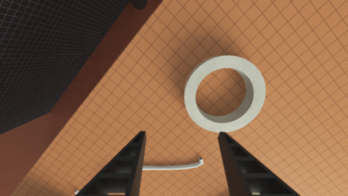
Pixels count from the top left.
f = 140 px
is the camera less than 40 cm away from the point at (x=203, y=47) Yes
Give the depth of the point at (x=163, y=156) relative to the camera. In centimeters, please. 24.9 cm
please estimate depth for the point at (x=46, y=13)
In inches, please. 19.1 in
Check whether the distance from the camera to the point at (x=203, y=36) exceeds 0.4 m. No
